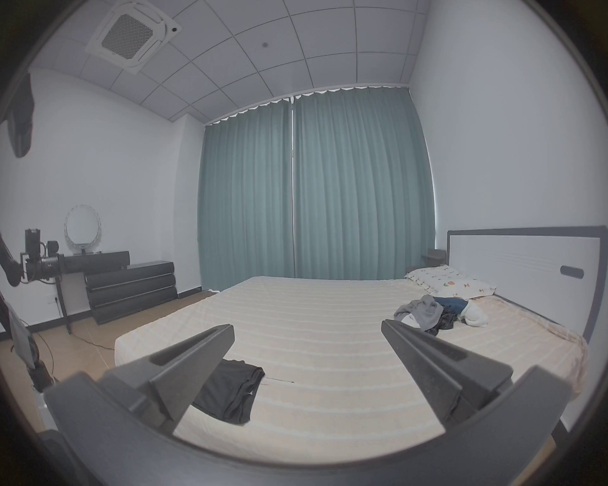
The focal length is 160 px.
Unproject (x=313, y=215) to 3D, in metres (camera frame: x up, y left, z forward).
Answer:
(0.330, -0.115, 1.942)

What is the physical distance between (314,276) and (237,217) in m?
1.32

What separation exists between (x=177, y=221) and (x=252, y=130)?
1740mm

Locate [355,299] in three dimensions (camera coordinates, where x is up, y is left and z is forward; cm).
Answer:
(-37.6, -34.7, 105.1)

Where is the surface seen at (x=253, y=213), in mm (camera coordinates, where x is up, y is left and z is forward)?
(408, 682, 2148)

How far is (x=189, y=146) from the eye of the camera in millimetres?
2068

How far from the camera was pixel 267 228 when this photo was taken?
2105mm

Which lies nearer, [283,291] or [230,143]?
[283,291]

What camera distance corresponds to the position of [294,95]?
6.225ft

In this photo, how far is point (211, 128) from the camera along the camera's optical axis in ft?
7.52

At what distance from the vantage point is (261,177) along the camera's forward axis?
2.09 m

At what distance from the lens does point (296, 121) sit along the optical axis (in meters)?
1.92

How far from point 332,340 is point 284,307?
429 millimetres

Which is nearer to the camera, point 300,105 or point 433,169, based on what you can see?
point 433,169

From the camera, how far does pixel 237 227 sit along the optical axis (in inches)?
87.34

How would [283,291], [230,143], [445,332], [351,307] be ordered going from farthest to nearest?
[230,143] > [283,291] > [351,307] > [445,332]

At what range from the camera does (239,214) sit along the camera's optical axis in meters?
2.20

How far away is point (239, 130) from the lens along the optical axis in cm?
215.2

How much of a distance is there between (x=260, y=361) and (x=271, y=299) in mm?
607

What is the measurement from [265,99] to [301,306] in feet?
9.18

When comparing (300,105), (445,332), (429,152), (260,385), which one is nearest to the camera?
(260,385)

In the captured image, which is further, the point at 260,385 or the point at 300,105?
the point at 300,105

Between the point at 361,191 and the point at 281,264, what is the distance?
1.31m
